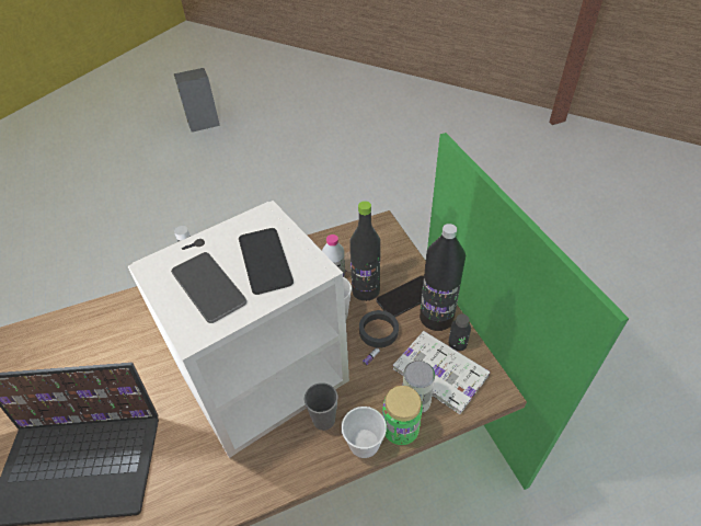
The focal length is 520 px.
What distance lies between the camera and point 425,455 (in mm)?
1802

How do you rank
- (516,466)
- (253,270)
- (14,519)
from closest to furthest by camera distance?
(253,270) < (14,519) < (516,466)

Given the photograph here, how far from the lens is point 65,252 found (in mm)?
2540

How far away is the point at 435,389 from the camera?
1.188 meters

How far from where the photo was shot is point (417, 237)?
254.1cm

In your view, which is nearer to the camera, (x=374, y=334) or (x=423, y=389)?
(x=423, y=389)

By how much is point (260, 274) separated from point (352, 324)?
17.69 inches

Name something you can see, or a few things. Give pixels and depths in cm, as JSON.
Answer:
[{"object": "phone", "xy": [402, 297], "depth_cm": 138.6}, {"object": "jar", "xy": [402, 414], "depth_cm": 103.5}, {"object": "cup", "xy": [321, 402], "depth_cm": 115.6}, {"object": "book", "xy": [449, 370], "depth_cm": 122.0}]

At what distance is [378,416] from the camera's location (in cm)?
109.2

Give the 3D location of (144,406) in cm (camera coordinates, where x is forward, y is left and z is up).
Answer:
(113.3, 44.7, -31.0)

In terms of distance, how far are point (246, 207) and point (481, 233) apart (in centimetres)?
156.6

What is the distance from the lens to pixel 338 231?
5.183ft

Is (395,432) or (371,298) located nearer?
(395,432)

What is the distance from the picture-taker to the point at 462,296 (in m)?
1.710

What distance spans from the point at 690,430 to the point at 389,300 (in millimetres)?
1279

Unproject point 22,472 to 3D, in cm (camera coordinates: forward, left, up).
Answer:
(108.9, 68.3, -43.7)

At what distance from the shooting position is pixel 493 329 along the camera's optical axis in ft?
5.173

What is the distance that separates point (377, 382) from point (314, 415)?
198mm
